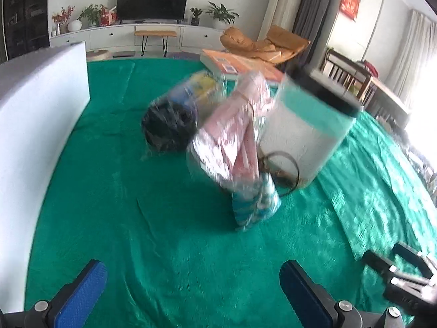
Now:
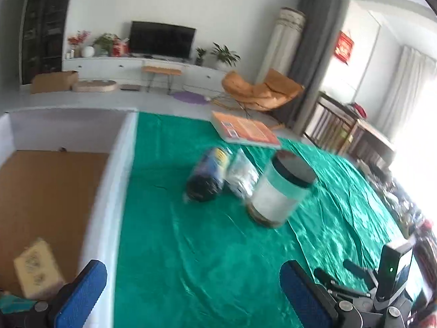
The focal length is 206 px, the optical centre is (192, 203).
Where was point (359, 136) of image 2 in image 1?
[371, 95]
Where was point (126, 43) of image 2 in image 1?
[114, 11]
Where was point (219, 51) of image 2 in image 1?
[215, 9]
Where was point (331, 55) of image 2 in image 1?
[337, 11]
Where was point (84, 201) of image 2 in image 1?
hidden
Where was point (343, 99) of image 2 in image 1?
[352, 56]
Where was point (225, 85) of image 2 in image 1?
[224, 41]
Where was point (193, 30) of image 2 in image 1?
out of view
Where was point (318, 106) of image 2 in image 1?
[327, 63]
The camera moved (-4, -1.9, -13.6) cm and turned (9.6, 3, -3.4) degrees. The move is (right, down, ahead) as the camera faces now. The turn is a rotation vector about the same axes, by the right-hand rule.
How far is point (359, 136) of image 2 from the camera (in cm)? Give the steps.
Match in image 1: (371, 95)
Lens distortion: too large to triangulate
Depth ≈ 239.7 cm
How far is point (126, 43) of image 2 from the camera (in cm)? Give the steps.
Match in image 1: (114, 11)
Lens distortion: too large to triangulate
Depth ≈ 205.1 cm
